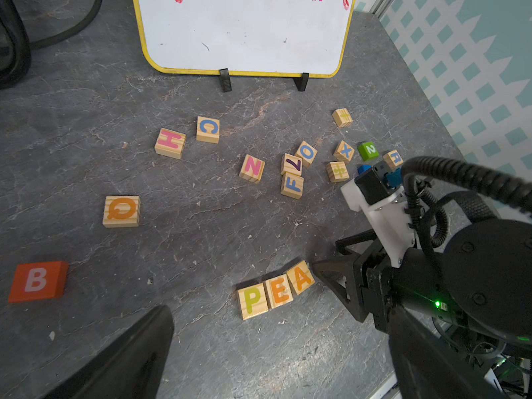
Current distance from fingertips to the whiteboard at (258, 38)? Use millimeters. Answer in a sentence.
Right now, the whiteboard is 373 mm from the gripper tips.

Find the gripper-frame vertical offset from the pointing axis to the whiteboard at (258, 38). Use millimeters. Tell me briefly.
Move 133 mm up.

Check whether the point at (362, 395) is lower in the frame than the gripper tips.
Yes.

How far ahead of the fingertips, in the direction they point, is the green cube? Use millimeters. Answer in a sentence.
Moving straight along its axis, the tool tip reaches the level of the green cube after 343 mm.

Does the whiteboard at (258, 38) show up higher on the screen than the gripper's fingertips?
Yes.

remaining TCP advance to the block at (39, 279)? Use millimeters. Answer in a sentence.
For the fingertips to be even with the block at (39, 279), the arm must advance 80 mm.

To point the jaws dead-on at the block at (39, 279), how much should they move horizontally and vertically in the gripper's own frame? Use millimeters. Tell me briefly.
Move 208 mm left and 63 mm down.

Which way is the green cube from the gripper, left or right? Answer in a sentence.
In the photo, the green cube is found to the right of the gripper.

